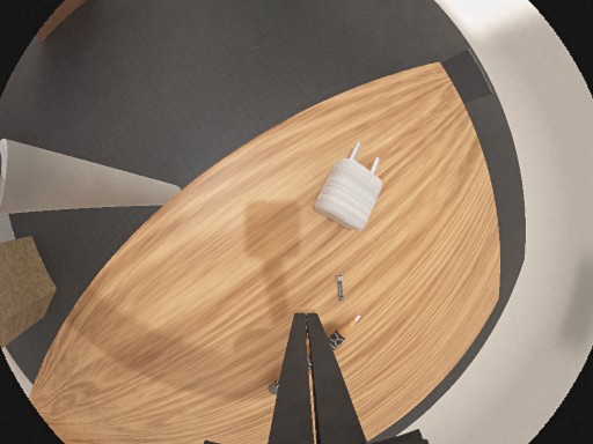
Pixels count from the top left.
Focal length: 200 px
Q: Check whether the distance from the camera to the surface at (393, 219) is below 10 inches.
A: yes
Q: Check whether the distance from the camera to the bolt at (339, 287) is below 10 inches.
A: yes
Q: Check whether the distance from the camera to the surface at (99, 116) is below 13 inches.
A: no
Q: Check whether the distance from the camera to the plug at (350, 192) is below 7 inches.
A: yes
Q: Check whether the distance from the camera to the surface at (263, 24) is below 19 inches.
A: no
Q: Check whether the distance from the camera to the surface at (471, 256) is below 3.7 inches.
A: no
